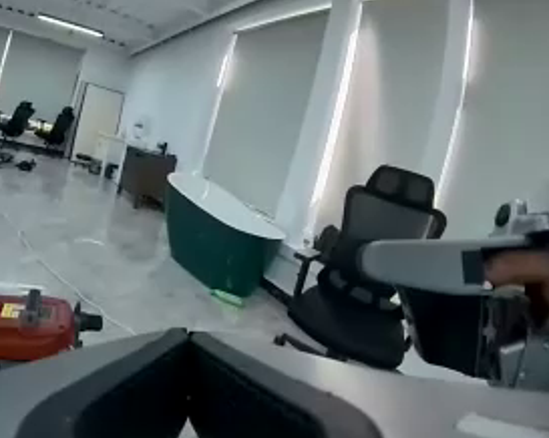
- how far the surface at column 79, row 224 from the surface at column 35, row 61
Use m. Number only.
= 4.14
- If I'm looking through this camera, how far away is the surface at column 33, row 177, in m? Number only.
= 3.17
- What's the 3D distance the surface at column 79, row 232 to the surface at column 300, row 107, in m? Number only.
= 2.28
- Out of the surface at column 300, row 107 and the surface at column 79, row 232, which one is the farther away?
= surface at column 300, row 107
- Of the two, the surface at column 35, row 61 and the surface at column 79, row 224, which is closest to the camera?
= surface at column 79, row 224
